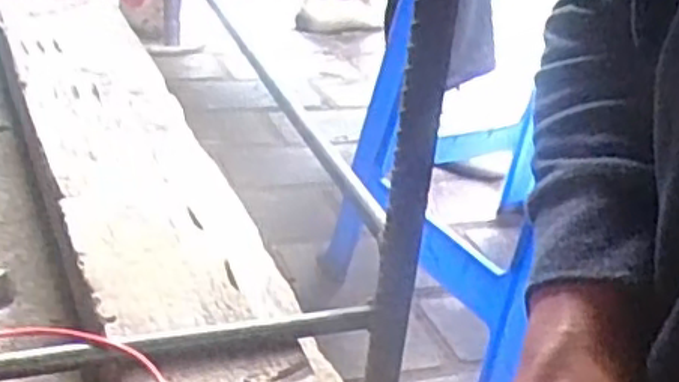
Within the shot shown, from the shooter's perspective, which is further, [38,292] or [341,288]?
[341,288]

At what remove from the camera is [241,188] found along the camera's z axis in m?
1.140

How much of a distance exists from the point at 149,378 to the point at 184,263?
4.01 inches

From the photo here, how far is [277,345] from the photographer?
17.31 inches

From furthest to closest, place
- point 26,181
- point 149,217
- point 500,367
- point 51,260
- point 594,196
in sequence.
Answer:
1. point 500,367
2. point 26,181
3. point 51,260
4. point 149,217
5. point 594,196

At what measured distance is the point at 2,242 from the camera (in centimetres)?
60.6

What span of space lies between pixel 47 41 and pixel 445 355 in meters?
0.493

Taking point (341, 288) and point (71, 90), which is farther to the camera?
point (341, 288)

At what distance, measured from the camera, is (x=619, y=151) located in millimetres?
351

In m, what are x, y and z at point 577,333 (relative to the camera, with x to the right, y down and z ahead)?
(0.087, 0.052, 0.312)

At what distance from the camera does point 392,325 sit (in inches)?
17.98

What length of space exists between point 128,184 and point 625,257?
0.355m

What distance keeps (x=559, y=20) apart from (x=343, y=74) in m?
1.236

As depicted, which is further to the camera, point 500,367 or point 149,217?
point 500,367

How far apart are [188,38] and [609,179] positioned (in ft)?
4.457

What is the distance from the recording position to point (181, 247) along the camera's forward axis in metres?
0.513

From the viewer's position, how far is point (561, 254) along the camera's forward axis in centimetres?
33.6

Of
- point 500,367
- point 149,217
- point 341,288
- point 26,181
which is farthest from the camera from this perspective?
point 341,288

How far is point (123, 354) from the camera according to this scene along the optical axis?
0.407 meters

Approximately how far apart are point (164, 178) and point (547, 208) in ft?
1.037

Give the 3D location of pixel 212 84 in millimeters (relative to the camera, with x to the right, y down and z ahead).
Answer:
(-217, -179, 1464)

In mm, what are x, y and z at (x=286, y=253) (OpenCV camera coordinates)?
(-63, 73, 994)

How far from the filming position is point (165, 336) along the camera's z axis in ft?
1.382
